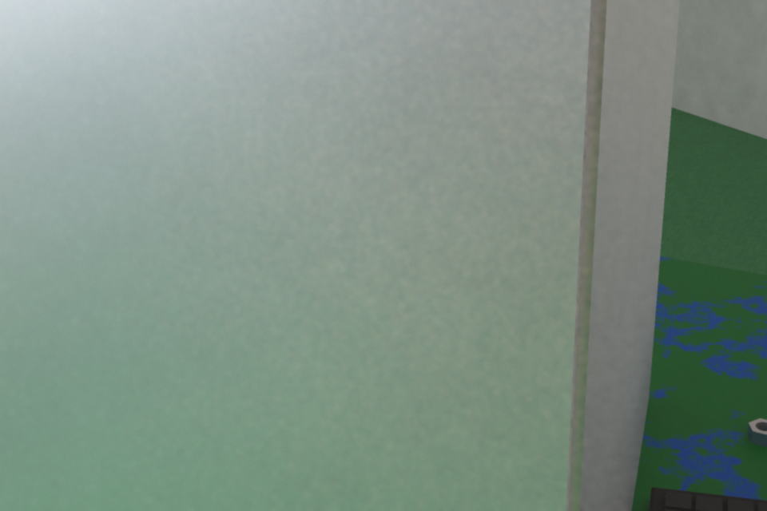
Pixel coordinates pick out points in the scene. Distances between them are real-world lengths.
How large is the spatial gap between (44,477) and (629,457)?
1.225 ft

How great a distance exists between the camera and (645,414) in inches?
36.14

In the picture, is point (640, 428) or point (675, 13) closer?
point (675, 13)

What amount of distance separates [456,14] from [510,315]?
9.0cm

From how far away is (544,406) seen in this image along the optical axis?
37.8 centimetres

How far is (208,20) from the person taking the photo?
0.36m

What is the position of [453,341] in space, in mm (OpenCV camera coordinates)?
(21, 26, 377)

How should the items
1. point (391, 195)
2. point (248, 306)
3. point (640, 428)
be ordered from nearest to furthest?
point (391, 195) < point (248, 306) < point (640, 428)

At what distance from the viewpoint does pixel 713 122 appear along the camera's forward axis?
3.85 meters

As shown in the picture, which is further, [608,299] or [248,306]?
[608,299]

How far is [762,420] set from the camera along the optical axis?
89.5 centimetres

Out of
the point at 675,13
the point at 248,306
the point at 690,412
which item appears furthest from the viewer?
the point at 690,412

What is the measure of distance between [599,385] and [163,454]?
5.92 inches

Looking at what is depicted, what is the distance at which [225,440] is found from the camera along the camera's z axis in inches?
16.34

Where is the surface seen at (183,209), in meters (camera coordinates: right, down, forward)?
(-0.061, -0.014, 0.383)

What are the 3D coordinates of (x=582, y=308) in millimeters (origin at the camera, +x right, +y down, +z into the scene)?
(58, 16, 369)

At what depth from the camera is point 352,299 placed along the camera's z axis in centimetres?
38.0

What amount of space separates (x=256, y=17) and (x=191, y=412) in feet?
0.45

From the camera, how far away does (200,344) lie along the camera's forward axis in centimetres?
40.2

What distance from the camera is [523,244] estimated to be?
0.36m

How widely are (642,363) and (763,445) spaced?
0.16 metres

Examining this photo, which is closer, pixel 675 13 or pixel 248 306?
pixel 248 306

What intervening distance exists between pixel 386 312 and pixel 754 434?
1.892 ft
